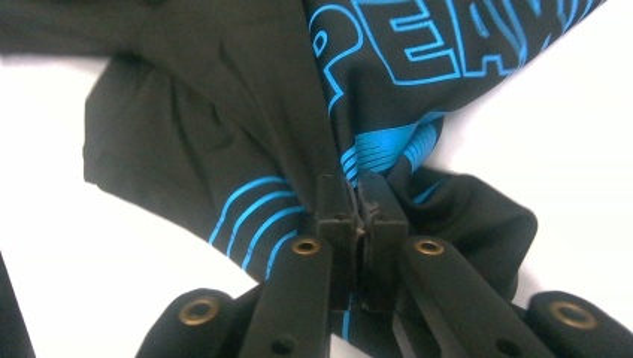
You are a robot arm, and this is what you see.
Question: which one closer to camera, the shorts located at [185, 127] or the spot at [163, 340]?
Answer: the spot at [163, 340]

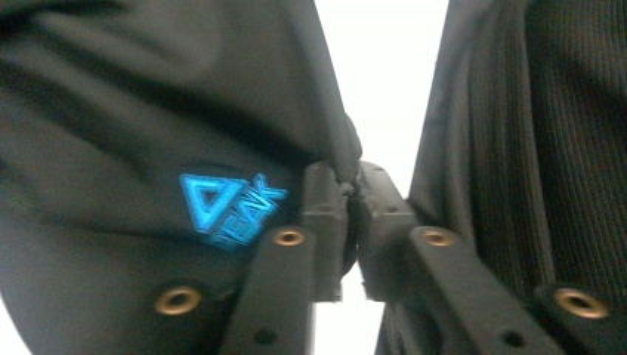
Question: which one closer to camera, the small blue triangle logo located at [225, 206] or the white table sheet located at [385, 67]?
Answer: the small blue triangle logo

